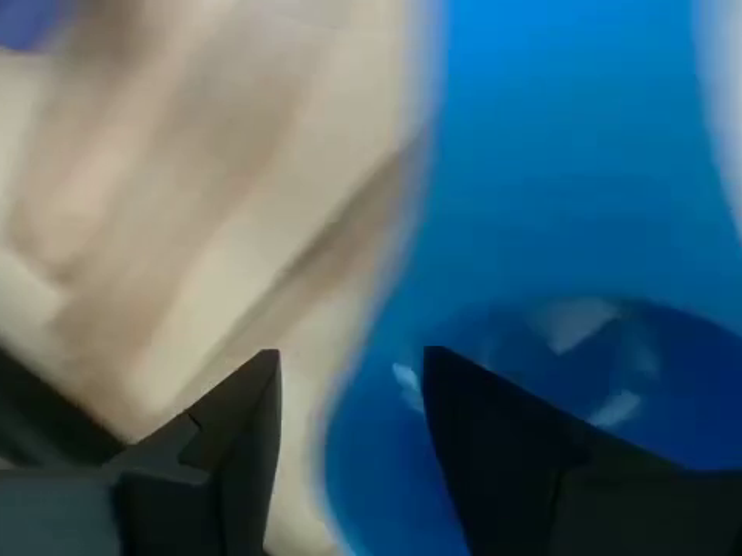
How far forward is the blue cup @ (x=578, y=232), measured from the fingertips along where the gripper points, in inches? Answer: 0.7
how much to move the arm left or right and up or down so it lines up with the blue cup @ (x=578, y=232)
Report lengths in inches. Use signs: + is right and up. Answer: (2.1, 1.1)
